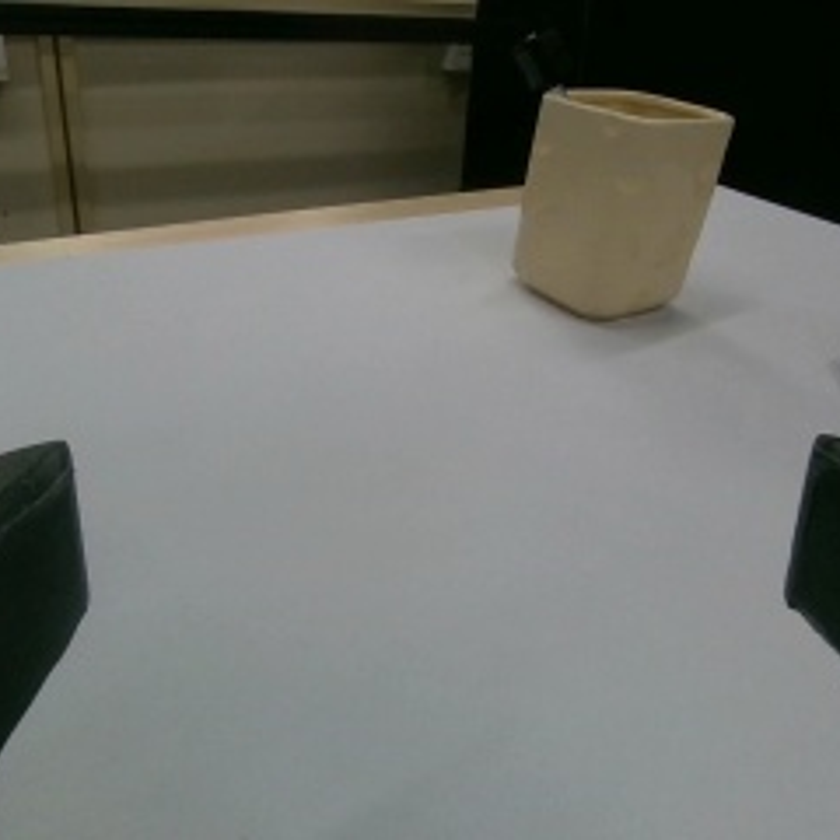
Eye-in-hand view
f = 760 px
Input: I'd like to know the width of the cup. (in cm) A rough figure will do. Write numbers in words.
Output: Ten centimetres
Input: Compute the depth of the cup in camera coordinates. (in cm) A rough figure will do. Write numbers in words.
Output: Thirty-eight centimetres
